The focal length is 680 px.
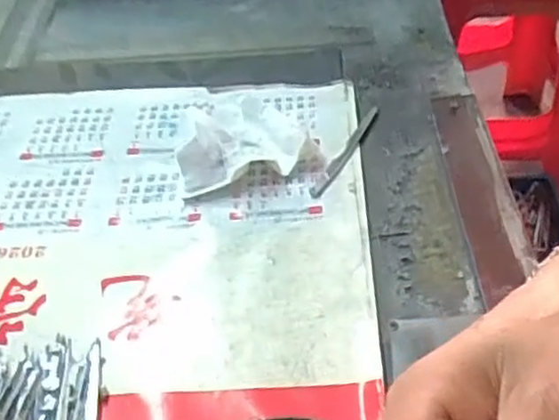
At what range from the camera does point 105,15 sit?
2.231 feet

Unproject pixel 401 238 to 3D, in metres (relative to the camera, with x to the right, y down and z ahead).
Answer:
(0.078, 0.019, 0.430)

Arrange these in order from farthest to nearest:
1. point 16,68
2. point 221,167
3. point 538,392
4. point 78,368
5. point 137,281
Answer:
1. point 16,68
2. point 221,167
3. point 137,281
4. point 78,368
5. point 538,392

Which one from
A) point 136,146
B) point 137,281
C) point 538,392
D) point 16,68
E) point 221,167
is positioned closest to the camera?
point 538,392

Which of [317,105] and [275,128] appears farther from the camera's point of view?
[317,105]

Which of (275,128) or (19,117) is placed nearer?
(275,128)

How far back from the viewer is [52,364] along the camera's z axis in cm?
38.0

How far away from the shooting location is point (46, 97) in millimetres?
572

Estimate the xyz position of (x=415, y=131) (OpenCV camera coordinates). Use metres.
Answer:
(0.101, -0.058, 0.497)

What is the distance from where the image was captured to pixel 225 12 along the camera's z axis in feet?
2.172

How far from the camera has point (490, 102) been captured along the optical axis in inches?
63.45

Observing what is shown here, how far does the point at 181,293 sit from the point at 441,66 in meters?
0.294

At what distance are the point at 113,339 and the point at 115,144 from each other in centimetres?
18.2

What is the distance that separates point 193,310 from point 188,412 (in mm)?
65

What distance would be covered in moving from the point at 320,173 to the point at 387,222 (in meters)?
0.063

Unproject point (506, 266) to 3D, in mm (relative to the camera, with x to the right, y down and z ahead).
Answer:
(137, 34, 402)

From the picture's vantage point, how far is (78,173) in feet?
1.666

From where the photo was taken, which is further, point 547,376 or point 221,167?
point 221,167

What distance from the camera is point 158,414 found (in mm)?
358

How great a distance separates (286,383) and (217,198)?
151mm

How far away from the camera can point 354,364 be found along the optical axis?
0.366 metres

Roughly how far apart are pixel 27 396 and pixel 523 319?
25.4 cm

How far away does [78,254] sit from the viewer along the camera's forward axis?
0.445 metres
